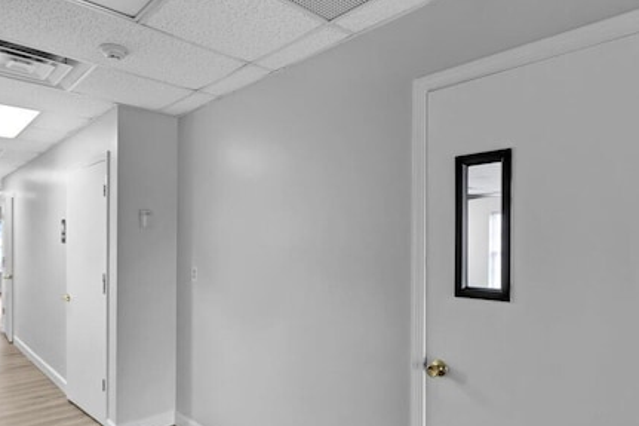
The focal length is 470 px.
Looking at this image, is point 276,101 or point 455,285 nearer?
point 455,285

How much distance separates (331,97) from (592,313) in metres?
1.61

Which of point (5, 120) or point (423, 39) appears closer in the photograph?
point (423, 39)

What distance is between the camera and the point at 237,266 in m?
3.12

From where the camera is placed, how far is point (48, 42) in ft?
8.03

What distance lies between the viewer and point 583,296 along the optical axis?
1536 mm

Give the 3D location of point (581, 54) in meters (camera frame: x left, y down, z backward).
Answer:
(-0.87, -0.52, -1.59)

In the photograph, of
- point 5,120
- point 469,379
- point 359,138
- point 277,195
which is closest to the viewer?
point 469,379

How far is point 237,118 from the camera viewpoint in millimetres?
3204

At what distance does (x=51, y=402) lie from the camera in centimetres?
424

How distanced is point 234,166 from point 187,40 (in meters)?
0.94

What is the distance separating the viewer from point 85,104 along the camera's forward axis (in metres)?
3.55

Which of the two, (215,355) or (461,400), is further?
(215,355)

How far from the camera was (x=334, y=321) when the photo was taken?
2.43 m

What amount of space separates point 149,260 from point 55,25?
1.88 m

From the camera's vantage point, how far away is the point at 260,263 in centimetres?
293

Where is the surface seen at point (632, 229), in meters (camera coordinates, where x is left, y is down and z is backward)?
(-0.97, 0.05, -1.45)

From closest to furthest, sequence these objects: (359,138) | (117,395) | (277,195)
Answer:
(359,138) < (277,195) < (117,395)

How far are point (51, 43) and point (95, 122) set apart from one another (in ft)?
5.24

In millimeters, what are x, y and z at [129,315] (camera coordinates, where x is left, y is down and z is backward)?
(1456, 789, -3523)

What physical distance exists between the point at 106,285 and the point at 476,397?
296 centimetres

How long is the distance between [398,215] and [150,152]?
2.37 meters

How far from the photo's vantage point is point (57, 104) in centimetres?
355
